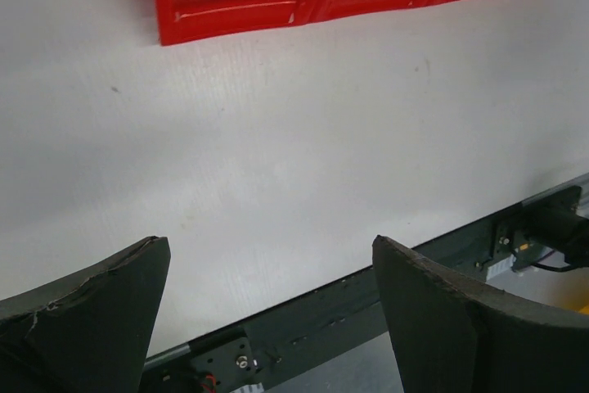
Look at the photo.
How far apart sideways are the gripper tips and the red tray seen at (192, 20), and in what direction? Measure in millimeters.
left by 55 mm
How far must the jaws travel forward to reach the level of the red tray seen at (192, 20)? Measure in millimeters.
173 mm
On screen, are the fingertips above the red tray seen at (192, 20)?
no
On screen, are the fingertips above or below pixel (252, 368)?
above
